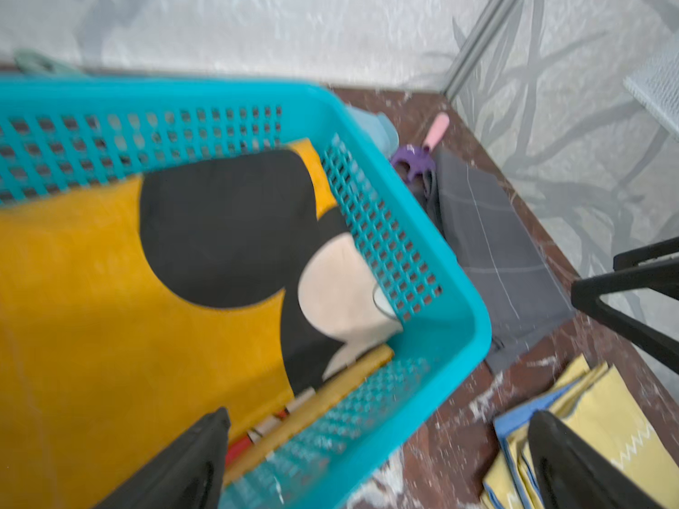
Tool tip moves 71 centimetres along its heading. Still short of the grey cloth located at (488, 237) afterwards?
Nope

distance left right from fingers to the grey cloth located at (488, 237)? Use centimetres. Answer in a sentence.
The lateral move that lines the hand up with the grey cloth located at (488, 237) is 15.9 centimetres to the right.

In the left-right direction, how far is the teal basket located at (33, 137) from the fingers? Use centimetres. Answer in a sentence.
Seen from the wrist camera, the teal basket located at (33, 137) is offset from the fingertips by 19.8 centimetres to the left.

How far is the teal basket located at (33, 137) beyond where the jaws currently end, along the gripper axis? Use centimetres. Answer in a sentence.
Counting only the direction the gripper points, the teal basket located at (33, 137) is ahead of the jaw tips by 12.4 centimetres.

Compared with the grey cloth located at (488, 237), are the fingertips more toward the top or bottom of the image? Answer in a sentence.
The fingertips are closer to the bottom edge than the grey cloth located at (488, 237).

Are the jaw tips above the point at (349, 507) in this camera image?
Yep.

